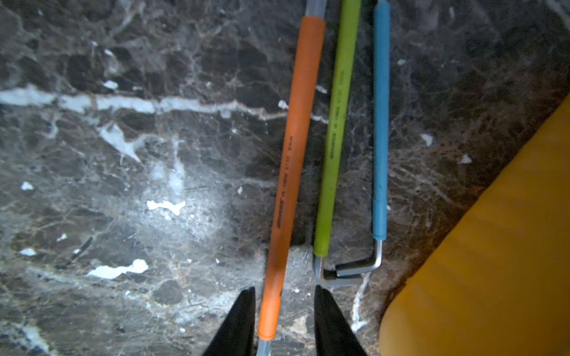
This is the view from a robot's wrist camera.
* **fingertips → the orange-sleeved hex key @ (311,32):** 0.108 m
